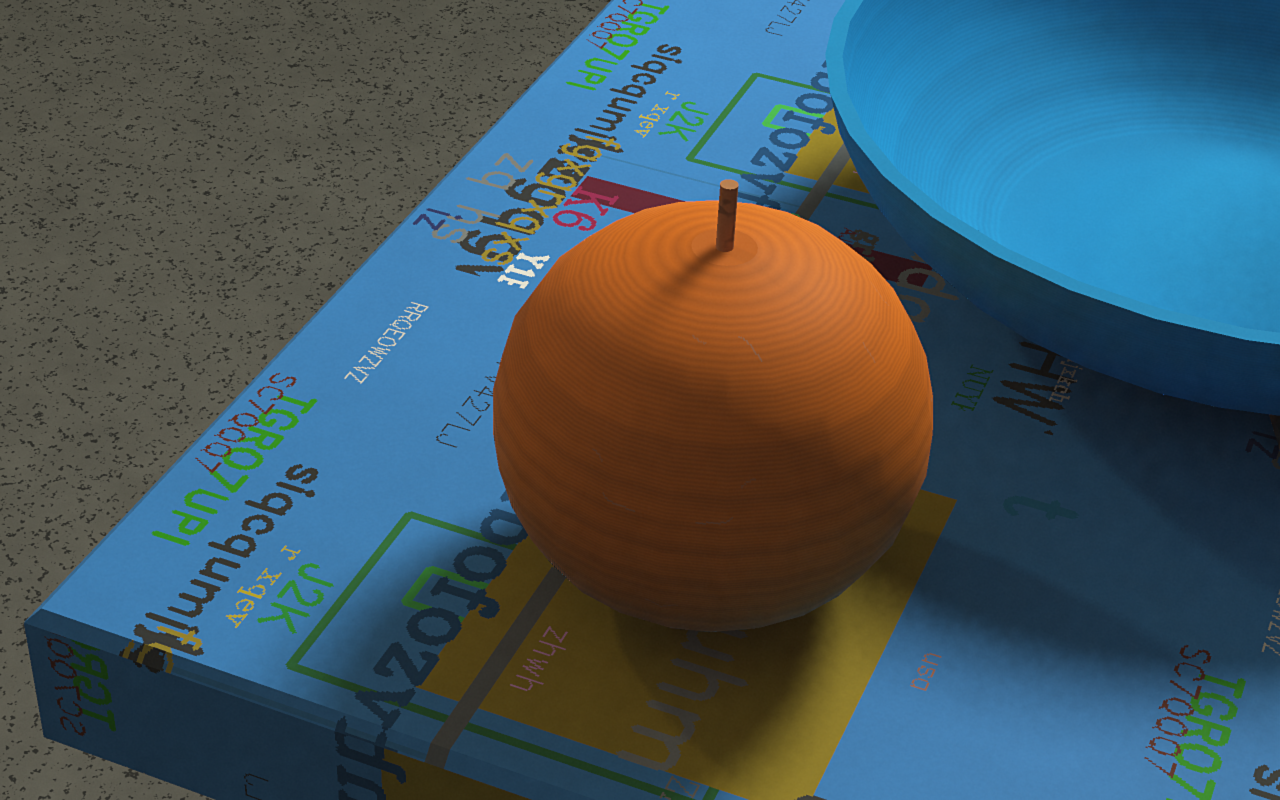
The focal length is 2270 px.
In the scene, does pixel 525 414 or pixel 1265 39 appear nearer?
pixel 525 414

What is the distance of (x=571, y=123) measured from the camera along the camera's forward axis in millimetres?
451

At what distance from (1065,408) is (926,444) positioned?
0.232ft

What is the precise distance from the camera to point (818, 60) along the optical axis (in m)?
0.475

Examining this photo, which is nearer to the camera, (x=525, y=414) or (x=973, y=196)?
(x=525, y=414)

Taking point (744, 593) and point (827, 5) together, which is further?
point (827, 5)

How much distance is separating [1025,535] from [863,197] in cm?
9.9

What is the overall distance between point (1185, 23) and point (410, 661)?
0.220 m

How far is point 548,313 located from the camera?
1.031 feet

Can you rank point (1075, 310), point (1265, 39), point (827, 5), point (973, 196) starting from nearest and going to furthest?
point (1075, 310) → point (973, 196) → point (1265, 39) → point (827, 5)

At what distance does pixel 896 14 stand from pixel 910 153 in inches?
1.16

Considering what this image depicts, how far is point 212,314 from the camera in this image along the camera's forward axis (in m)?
1.618

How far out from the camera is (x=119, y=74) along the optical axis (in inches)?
74.02

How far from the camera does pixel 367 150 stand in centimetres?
180.1

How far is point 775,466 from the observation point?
30.0 cm

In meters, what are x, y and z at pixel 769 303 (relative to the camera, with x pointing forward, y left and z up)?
(0.304, -0.017, 0.013)

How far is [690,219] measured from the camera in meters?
0.319

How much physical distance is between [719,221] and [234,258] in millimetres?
1403

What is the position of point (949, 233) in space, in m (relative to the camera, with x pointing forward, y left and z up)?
(0.354, -0.048, 0.026)

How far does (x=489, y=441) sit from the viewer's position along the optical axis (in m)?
0.370

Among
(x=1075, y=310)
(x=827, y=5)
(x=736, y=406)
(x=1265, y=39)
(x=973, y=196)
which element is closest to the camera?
(x=736, y=406)

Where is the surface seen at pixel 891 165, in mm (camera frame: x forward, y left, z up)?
(366, -41, 38)

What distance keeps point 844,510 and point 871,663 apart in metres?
0.036
